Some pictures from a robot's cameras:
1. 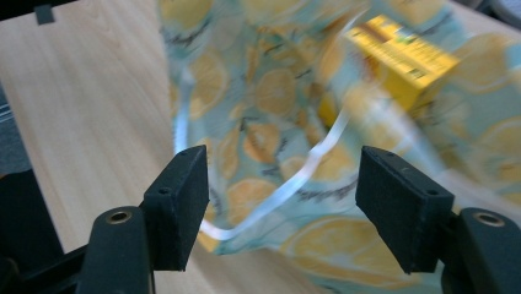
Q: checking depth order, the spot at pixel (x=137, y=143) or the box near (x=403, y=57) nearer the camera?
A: The box near (x=403, y=57)
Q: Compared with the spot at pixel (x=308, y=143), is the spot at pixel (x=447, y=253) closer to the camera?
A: Yes
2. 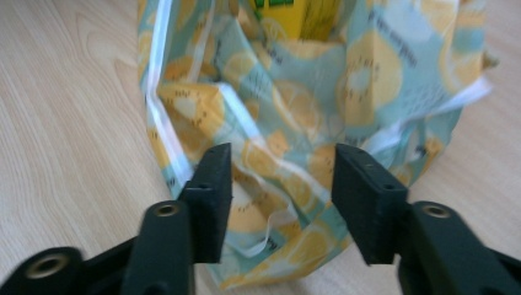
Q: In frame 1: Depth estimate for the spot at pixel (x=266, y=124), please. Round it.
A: Roughly 0.25 metres
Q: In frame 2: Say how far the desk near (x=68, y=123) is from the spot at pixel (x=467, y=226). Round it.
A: Roughly 0.21 metres
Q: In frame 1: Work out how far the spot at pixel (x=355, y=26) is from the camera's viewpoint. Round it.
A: Roughly 0.18 metres
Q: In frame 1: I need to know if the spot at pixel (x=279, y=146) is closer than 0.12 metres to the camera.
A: No
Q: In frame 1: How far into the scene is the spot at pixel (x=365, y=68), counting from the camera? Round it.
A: Roughly 0.17 metres
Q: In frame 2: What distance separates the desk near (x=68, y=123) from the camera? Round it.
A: Roughly 0.17 metres
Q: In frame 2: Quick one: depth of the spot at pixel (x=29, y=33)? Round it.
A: Roughly 0.21 metres
